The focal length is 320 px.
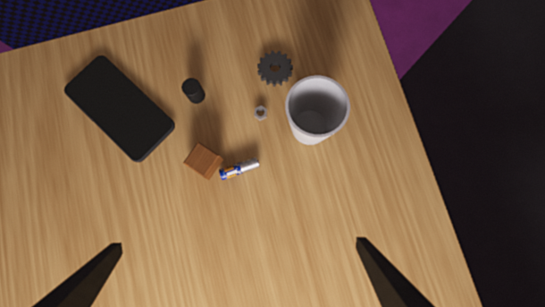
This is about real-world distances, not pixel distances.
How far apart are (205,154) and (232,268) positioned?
14.3cm

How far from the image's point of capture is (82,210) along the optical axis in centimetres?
40.2

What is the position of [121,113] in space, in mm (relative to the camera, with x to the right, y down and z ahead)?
(-199, -53, 417)

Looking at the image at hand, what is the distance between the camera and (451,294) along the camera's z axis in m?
0.378

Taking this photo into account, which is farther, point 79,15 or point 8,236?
point 79,15

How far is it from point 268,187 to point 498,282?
2.689 ft

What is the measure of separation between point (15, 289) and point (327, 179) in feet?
1.333

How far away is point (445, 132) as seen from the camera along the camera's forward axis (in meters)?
0.919

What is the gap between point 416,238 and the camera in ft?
1.280

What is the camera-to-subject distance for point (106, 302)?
15.01 inches

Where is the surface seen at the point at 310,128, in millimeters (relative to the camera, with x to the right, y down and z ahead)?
(49, -32, 414)

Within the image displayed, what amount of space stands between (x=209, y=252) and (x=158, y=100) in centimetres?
21.0

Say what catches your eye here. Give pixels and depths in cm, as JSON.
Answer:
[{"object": "gear", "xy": [274, 75], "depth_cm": 42.2}, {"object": "battery", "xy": [238, 168], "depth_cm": 39.5}, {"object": "cube", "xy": [203, 161], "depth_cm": 37.9}, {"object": "phone", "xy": [120, 108], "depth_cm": 41.8}, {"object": "cup", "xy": [316, 108], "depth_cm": 41.0}, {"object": "cylinder", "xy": [193, 90], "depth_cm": 39.7}]

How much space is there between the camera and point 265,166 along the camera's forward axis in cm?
40.9

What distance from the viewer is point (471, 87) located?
0.766 m

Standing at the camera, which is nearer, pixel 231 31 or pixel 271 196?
pixel 271 196

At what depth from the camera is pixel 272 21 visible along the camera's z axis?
17.62 inches
